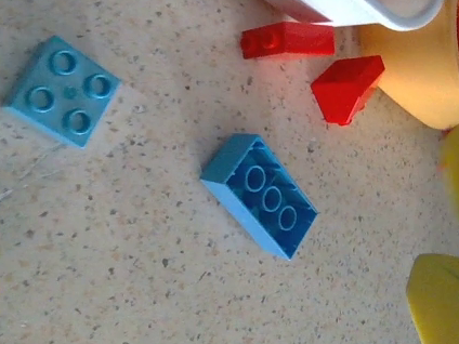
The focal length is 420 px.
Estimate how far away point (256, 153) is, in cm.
21.4
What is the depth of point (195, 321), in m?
0.213
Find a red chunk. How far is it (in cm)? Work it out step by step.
Pixel: (348, 88)
Endpoints: (321, 112), (379, 55)
Size in the image = sqrt((379 - 321)^2 + (112 - 55)^2) = 81 px
Real size: about 4.7 cm
Distance = focal length * real size / size in the image = 420 * 4.7 / 81 = 24.4 cm
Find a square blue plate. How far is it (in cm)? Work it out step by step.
Pixel: (63, 90)
Endpoints: (41, 129), (84, 55)
Size in the image = sqrt((84 - 41)^2 + (129 - 55)^2) = 86 px
Real size: about 3.2 cm
Distance = focal length * real size / size in the image = 420 * 3.2 / 86 = 15.6 cm
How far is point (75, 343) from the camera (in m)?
0.178
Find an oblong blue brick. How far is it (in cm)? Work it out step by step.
Pixel: (260, 195)
Endpoints: (219, 146), (301, 241)
Size in the image = sqrt((301 - 219)^2 + (241 - 146)^2) = 125 px
Real size: about 6.7 cm
Distance = focal length * real size / size in the image = 420 * 6.7 / 125 = 22.5 cm
